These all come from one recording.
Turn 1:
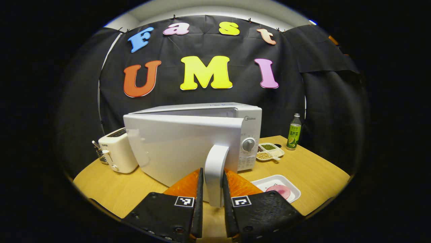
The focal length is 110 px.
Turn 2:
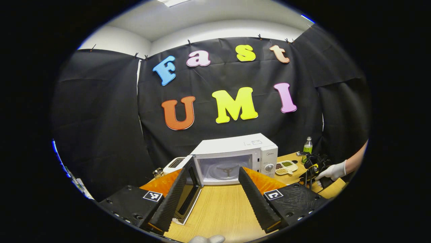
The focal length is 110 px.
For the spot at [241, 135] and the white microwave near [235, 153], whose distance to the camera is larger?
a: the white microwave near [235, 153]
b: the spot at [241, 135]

b: the spot at [241, 135]

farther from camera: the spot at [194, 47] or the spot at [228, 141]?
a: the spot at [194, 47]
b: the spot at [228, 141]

a: the spot at [194, 47]

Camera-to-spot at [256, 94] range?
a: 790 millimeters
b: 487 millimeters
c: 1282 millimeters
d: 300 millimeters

a: 790 millimeters

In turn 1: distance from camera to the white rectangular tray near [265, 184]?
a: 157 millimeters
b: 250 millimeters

b: 250 millimeters

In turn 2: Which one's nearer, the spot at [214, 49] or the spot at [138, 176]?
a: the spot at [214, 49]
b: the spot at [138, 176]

b: the spot at [138, 176]

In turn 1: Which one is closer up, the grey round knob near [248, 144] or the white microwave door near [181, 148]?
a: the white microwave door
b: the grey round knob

a: the white microwave door

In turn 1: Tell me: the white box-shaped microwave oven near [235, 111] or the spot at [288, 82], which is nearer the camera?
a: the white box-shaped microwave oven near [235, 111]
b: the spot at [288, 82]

a: the white box-shaped microwave oven near [235, 111]

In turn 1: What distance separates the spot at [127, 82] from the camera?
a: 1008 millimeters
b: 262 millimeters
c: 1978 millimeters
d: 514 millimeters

d: 514 millimeters

